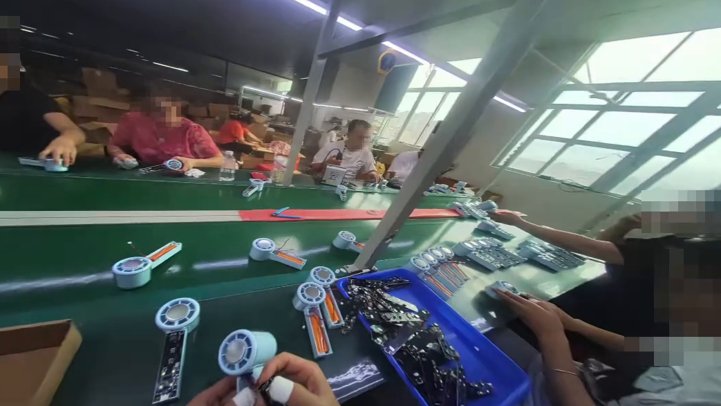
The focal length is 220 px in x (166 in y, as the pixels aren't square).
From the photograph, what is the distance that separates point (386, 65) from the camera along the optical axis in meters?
1.174

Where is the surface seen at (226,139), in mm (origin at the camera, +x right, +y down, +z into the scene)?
(-1819, -1164, 2657)

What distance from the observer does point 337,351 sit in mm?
406

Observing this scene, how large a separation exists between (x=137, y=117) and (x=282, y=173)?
28.99 inches

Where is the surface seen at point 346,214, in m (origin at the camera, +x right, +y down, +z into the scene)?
(-0.071, 0.068, 0.993)

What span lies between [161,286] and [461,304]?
2.461 feet

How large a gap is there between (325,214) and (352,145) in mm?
928

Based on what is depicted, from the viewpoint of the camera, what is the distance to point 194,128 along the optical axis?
914mm

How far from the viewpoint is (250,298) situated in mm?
395

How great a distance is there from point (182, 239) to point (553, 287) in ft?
4.716

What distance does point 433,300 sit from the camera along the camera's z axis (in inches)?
24.05

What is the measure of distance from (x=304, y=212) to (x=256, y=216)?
20.6 cm

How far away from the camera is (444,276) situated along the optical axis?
0.706 metres

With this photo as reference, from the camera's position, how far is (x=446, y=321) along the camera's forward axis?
1.835 feet

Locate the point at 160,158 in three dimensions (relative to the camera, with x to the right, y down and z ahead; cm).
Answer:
(-98.5, -29.7, 88.8)

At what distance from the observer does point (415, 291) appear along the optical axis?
0.622 m

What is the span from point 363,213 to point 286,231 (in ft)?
1.292

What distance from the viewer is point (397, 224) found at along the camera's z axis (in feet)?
1.778
